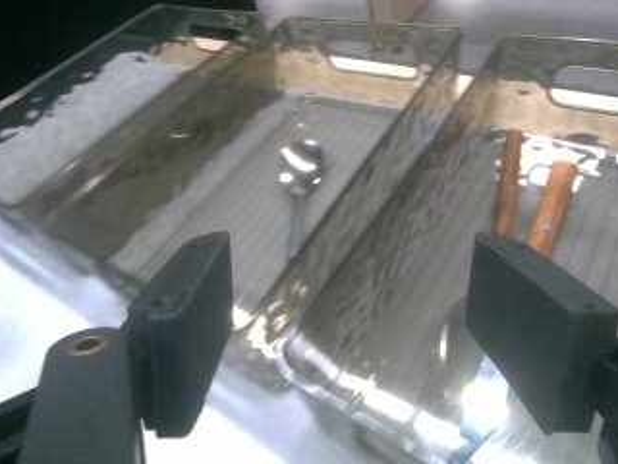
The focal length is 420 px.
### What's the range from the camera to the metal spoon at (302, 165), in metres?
0.313 m

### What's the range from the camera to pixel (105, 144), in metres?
0.286 m

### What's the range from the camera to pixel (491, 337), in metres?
0.092 m

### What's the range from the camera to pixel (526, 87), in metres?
0.289 m

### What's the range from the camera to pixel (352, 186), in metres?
0.214 m

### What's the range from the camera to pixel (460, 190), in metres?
0.290 m

